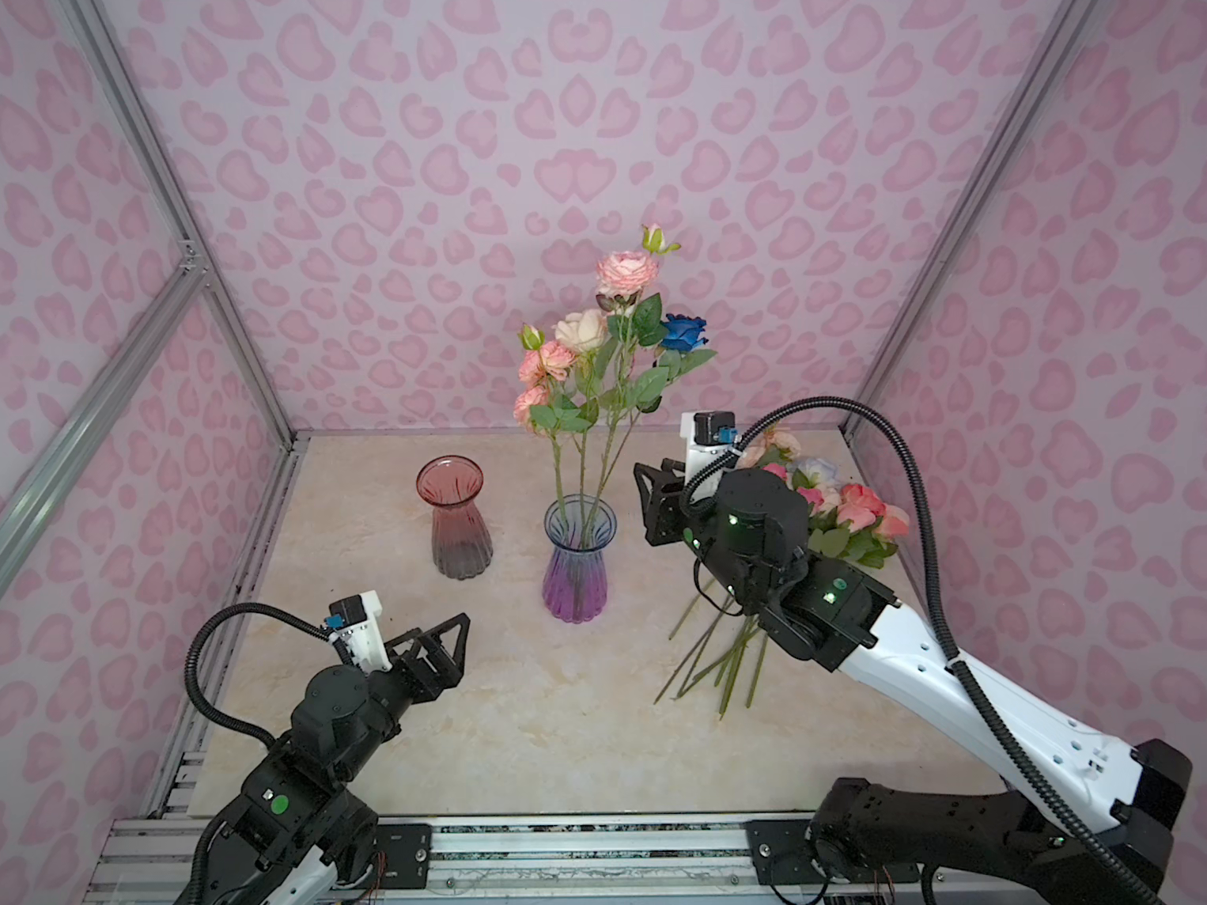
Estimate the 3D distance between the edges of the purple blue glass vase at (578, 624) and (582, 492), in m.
0.24
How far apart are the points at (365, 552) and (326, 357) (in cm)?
38.3
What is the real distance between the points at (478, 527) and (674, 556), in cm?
35.4
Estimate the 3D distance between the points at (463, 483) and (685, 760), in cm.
51.0
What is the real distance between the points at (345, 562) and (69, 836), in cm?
48.9
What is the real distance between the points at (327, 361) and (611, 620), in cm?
71.5
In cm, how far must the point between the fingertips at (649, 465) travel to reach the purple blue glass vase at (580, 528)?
20.8
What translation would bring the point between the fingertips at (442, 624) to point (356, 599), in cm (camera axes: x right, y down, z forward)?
-8.3, -4.8, -8.4
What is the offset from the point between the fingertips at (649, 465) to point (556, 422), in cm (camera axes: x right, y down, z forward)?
-10.7, -5.7, 6.8
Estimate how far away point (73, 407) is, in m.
0.72
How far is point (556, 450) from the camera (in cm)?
79.2
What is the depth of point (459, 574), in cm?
99.5
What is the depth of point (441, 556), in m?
0.96
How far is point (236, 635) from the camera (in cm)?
97.4
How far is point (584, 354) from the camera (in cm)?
77.9
